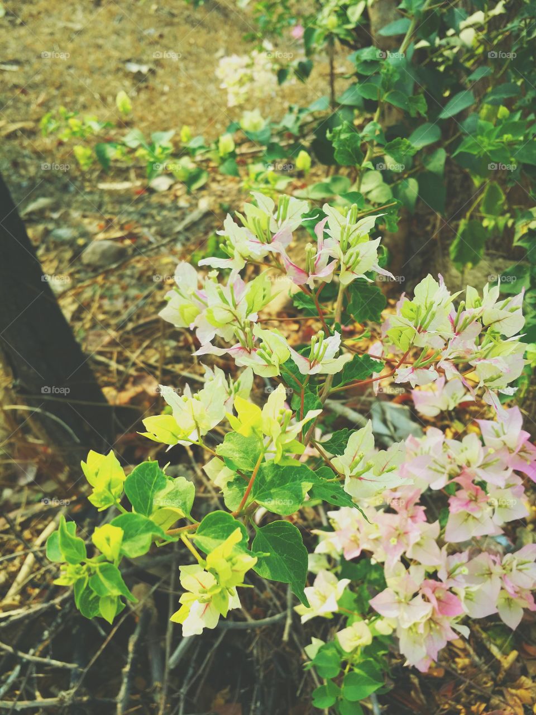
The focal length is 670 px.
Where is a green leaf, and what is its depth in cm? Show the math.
Pixel: (282, 556)
Edge pixels: (268, 524), (307, 606)
Size in pixels = √((307 − 268)² + (606 − 524)²) = 91 px
Actual size ≈ 5.6 cm
Distance from the camera = focal length × actual size ÷ size in pixels = 670 × 5.6 ÷ 91 = 41.2 cm
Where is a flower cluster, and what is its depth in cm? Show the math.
Pixel: (459, 341)
Edge pixels: (386, 321), (523, 360)
Size in pixels = √((523 − 386)² + (360 − 321)²) = 142 px
Actual size ≈ 10.3 cm
Distance from the camera = focal length × actual size ÷ size in pixels = 670 × 10.3 ÷ 142 = 48.6 cm
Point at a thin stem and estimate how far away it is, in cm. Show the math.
Pixel: (335, 321)
Edge pixels: (309, 429), (341, 284)
Size in pixels = √((341 − 309)² + (429 − 284)²) = 148 px
Actual size ≈ 11.7 cm
Distance from the camera = focal length × actual size ÷ size in pixels = 670 × 11.7 ÷ 148 = 53.0 cm
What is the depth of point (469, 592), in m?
0.600
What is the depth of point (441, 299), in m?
0.472
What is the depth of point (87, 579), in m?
0.386
